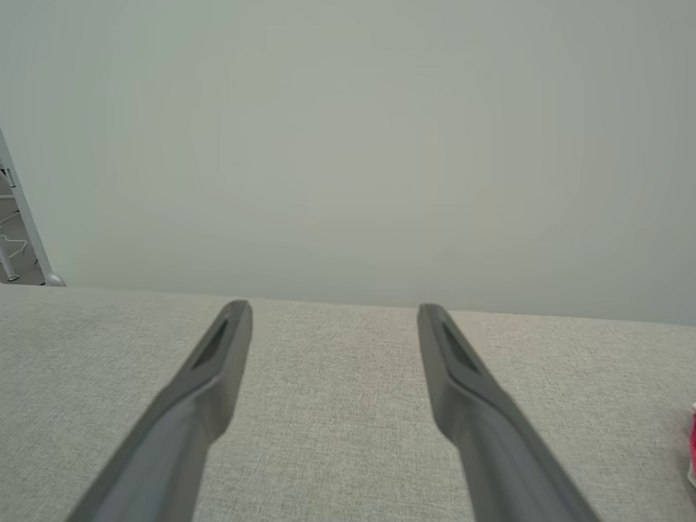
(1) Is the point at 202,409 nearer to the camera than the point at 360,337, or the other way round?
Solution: the point at 202,409
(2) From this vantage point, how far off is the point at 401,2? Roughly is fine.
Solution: 0.50 m
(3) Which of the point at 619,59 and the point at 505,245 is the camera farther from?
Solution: the point at 505,245
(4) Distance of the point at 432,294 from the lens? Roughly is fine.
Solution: 0.65 m
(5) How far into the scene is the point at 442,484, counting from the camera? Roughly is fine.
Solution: 0.25 m
